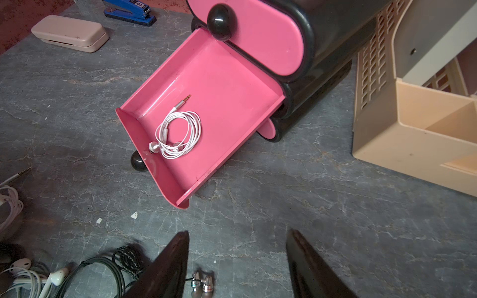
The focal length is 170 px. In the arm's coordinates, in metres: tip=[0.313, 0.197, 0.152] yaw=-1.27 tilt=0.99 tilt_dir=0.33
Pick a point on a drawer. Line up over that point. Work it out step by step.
Drawer: at (226, 85)
Spot straight below the gripper: (240, 246)
Offset right in the picture ≈ -0.019 m
Offset up in the picture ≈ 0.193 m
Picture right, in the arm's axes = (cos(yaw), sin(yaw)) = (cos(-1.27), sin(-1.27)) = (0.296, -0.955)
Picture up, in the arm's axes = (-sin(yaw), cos(yaw)) = (0.955, 0.296)
Move = offset right × picture right + offset up × picture up = -0.019 × (0.296, -0.955) + 0.193 × (0.955, 0.296) = (0.179, 0.075) m
New position = tip + move = (0.313, 0.197) + (0.179, 0.075) = (0.492, 0.272) m
Length of the move = √(0.179² + 0.075²) = 0.194 m
Lined up to begin with (within 0.02 m)? 0.194 ≥ 0.02, so no
